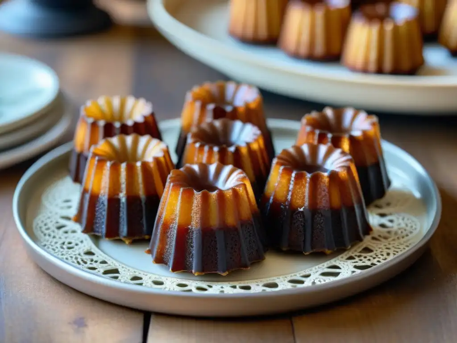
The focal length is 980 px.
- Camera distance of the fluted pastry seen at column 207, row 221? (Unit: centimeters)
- 45.6 cm
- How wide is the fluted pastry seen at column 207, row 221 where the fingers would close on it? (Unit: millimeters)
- 53 mm
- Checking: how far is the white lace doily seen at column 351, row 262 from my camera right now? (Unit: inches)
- 18.7 in
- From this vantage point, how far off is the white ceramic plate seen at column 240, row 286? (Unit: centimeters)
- 45.6 cm
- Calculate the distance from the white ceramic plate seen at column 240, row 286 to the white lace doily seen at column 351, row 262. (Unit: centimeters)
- 5.8 cm
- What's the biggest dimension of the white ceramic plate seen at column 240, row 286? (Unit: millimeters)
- 194 mm
